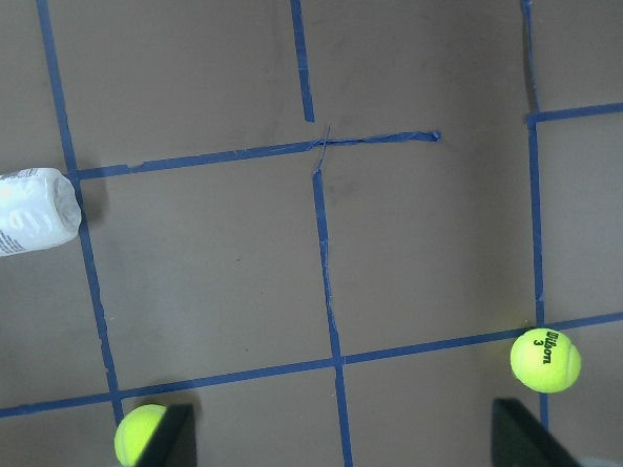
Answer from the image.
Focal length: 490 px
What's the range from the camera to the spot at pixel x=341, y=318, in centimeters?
54.0 centimeters
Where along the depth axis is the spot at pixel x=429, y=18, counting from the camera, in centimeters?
50.1 centimeters
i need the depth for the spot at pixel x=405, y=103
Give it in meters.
0.511 meters
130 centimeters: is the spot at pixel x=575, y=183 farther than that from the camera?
No
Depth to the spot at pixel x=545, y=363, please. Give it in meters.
0.504 meters
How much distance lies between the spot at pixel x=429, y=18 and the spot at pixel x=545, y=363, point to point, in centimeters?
37.4 centimeters
